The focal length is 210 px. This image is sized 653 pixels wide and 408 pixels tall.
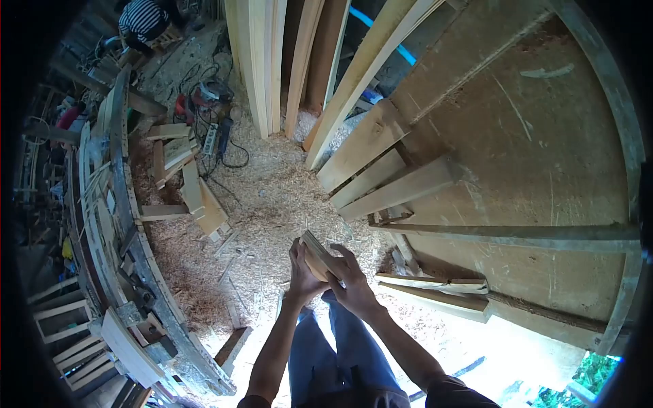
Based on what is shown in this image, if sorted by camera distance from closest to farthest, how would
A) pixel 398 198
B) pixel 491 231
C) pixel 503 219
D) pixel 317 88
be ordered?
1. pixel 491 231
2. pixel 503 219
3. pixel 398 198
4. pixel 317 88

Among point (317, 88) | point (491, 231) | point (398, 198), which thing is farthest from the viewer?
point (317, 88)

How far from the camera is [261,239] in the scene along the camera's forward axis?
46.28 inches

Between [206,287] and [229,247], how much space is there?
32.2 cm

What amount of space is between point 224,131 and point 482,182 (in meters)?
1.296

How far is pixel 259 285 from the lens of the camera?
120.5cm

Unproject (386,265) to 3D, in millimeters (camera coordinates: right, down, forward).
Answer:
(317, 336, 1222)

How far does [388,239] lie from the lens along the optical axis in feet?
3.976

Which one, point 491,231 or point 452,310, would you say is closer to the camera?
point 491,231

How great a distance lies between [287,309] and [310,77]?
3.219 ft

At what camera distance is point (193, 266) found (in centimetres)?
107.7

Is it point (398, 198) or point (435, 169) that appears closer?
point (435, 169)

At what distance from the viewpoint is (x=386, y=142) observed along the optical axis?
573mm

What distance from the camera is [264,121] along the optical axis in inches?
36.52

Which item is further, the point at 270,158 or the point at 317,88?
the point at 270,158

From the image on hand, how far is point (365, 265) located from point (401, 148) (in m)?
0.775

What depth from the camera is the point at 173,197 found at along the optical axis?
3.489 feet

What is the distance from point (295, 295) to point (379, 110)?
0.525 metres

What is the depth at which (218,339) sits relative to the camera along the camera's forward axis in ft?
3.386

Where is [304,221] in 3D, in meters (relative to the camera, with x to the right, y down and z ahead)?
(-0.162, 0.065, 1.146)

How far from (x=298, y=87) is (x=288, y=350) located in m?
0.851

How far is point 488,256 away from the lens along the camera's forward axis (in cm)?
49.0

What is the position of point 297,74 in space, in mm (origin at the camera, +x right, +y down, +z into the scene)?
(-131, -482, 629)
